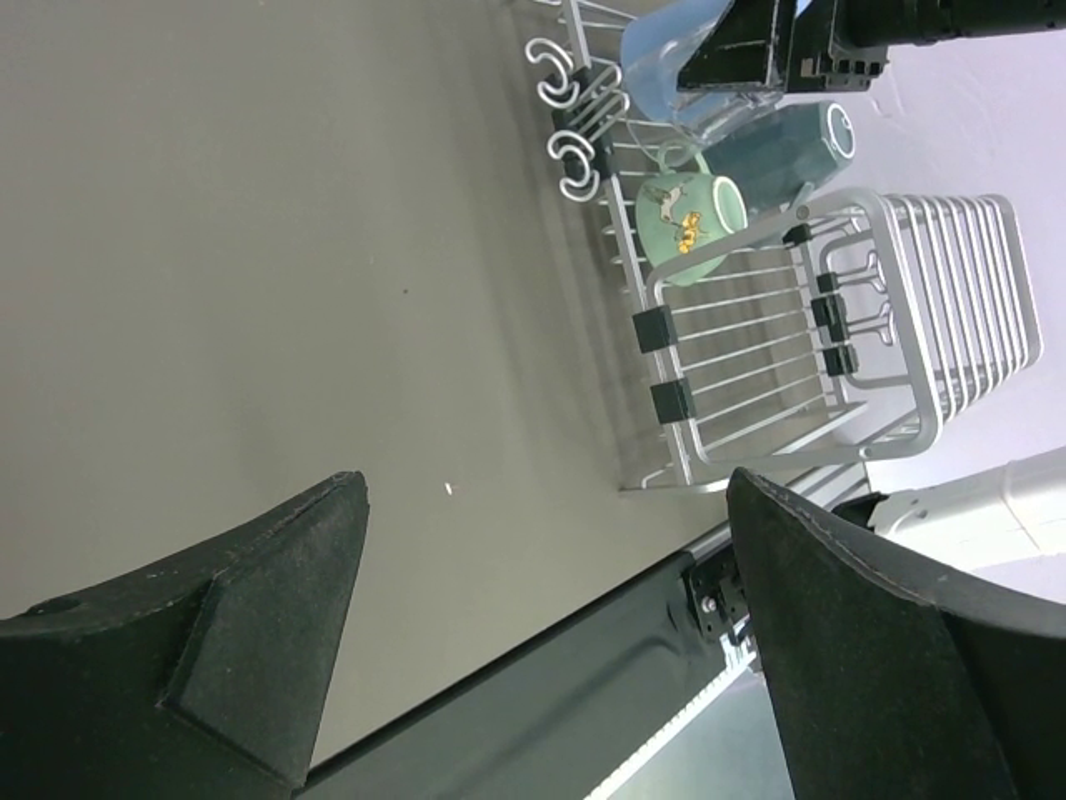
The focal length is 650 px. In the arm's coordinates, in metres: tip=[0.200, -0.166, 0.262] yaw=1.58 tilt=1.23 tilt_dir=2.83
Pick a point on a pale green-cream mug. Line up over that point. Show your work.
Pale green-cream mug: at (692, 217)
Where the gripper would land: (228, 522)
Offset right in the picture ≈ 0.287 m
Offset up in the picture ≈ 0.237 m
Picture right, in the arm's axes = (cos(yaw), sin(yaw)) = (cos(1.58), sin(1.58)) = (-0.009, 1.000)
Picture up, in the arm's axes = (-sin(yaw), cos(yaw)) = (-1.000, -0.009)
Move = offset right · picture right + offset up · picture up = 0.287 · (-0.009, 1.000) + 0.237 · (-1.000, -0.009) = (-0.240, 0.285) m
Goal = tip + move = (0.200, -0.166) + (-0.240, 0.285) = (-0.040, 0.119) m
Distance to move = √((-0.240)² + 0.285²) = 0.373 m
Lined up before moving (within 0.02 m)? 0.373 ≥ 0.02, so no
